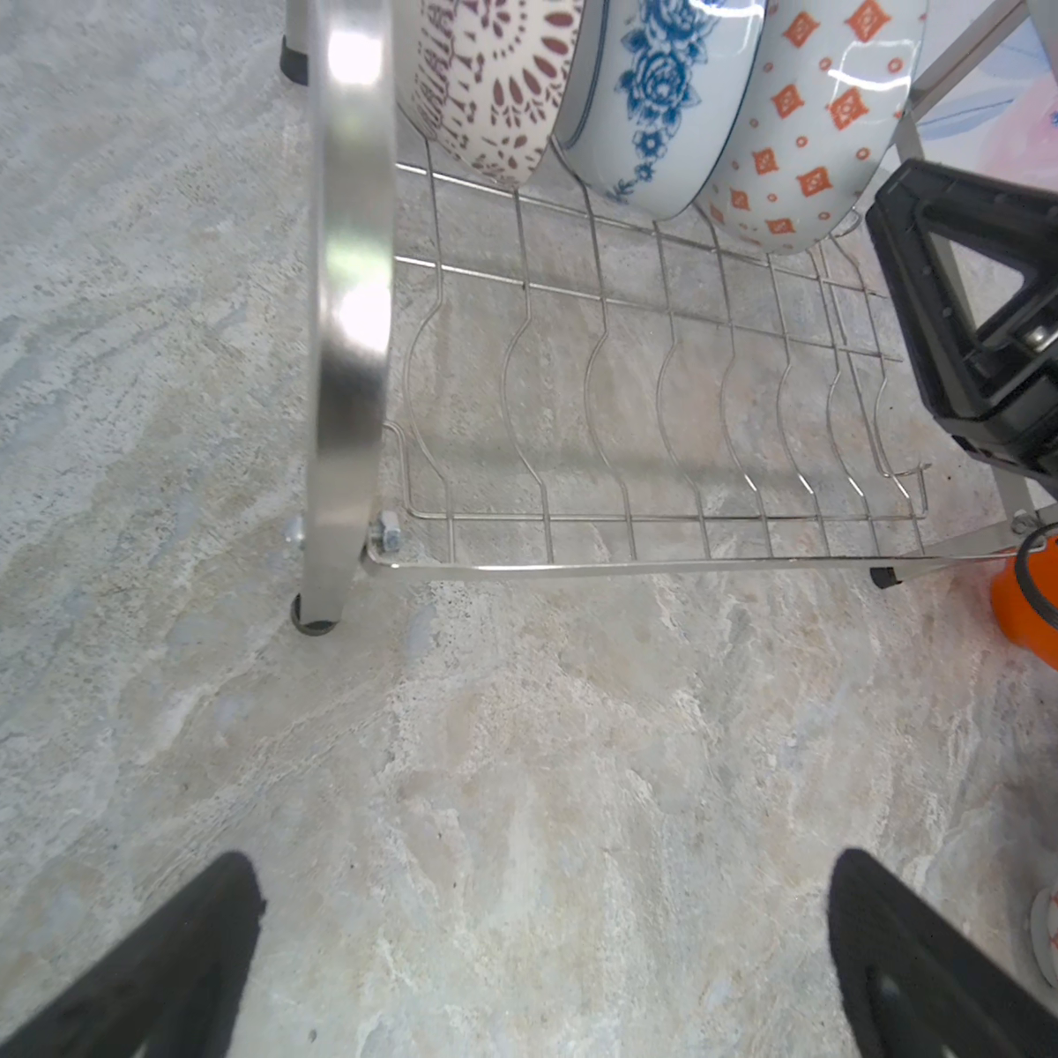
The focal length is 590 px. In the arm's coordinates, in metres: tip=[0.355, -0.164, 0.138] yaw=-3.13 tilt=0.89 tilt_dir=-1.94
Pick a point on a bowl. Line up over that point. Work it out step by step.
Bowl: at (837, 63)
Going straight down, the gripper lands at: (392, 816)
Gap right in the picture ≈ 0.102 m
Gap up in the picture ≈ 0.223 m
Picture right, in the arm's axes = (cos(yaw), sin(yaw)) = (cos(-3.13), sin(-3.13)) = (-1.000, -0.012)
Picture up, in the arm's axes = (-sin(yaw), cos(yaw)) = (0.012, -1.000)
Move = gap right * picture right + gap up * picture up = 0.102 * (-1.000, -0.012) + 0.223 * (0.012, -1.000) = (-0.099, -0.224) m
New position = tip + move = (0.355, -0.164) + (-0.099, -0.224) = (0.256, -0.388) m
Length of the move = sqrt((-0.099)^2 + (-0.224)^2) = 0.245 m
Lined up to begin with (within 0.02 m)? 0.245 >= 0.02, so no
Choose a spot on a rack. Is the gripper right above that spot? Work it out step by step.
Rack: at (601, 394)
Going straight down, the gripper lands at: (392, 816)
Gap right in the picture ≈ 0.085 m
Gap up in the picture ≈ 0.174 m
Picture right, in the arm's axes = (cos(yaw), sin(yaw)) = (cos(-3.13), sin(-3.13)) = (-1.000, -0.012)
Picture up, in the arm's axes = (-sin(yaw), cos(yaw)) = (0.012, -1.000)
Move = gap right * picture right + gap up * picture up = 0.085 * (-1.000, -0.012) + 0.174 * (0.012, -1.000) = (-0.083, -0.175) m
New position = tip + move = (0.355, -0.164) + (-0.083, -0.175) = (0.272, -0.339) m
Length of the move = sqrt((-0.083)^2 + (-0.175)^2) = 0.194 m
Lined up (within 0.02 m)? 0.194 >= 0.02, so no
